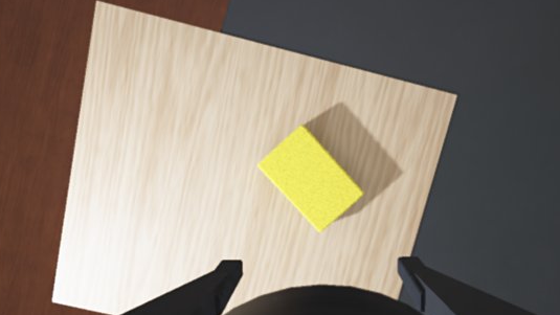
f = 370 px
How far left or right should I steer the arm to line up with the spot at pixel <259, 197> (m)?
0.073 m left
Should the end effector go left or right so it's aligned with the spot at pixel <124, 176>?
left
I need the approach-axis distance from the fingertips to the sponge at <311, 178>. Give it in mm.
roughly 275 mm
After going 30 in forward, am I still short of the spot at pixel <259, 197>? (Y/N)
N
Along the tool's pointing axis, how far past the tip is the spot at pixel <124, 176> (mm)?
roughly 303 mm
